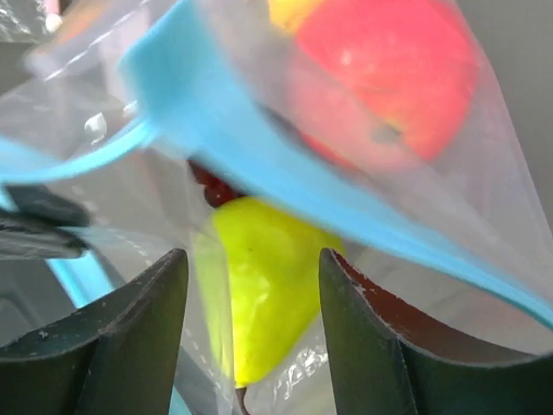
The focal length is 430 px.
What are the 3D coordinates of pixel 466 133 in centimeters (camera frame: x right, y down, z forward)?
(11.6, -4.5, 26.2)

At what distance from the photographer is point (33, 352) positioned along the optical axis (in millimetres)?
63

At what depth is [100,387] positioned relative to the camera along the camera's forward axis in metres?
0.066

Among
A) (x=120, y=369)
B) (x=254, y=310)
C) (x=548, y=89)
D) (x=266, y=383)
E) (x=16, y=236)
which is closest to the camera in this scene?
(x=120, y=369)

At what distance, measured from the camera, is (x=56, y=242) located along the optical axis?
0.358 ft

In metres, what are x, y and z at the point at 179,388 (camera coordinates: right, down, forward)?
(-0.073, 0.136, 0.321)

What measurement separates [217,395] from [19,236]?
0.250 m

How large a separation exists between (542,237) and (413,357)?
0.782 ft

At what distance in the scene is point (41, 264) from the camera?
354mm

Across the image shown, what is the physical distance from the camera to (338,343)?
4.53 inches

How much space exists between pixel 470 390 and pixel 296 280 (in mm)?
158

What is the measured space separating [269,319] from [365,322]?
0.383ft

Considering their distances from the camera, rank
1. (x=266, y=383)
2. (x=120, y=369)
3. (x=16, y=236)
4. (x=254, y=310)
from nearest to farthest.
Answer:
(x=120, y=369) → (x=16, y=236) → (x=254, y=310) → (x=266, y=383)

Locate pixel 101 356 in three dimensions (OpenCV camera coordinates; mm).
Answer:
(-28, 24, 67)

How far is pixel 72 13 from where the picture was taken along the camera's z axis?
0.338m

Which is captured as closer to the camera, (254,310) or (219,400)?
(254,310)

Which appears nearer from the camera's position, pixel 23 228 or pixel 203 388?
pixel 23 228

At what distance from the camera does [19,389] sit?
46 millimetres

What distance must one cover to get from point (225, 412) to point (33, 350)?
0.908 feet

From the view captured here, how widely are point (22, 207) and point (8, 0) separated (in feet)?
1.061

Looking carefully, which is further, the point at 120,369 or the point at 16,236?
the point at 16,236

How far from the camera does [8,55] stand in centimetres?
36.6

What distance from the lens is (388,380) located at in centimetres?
7.3
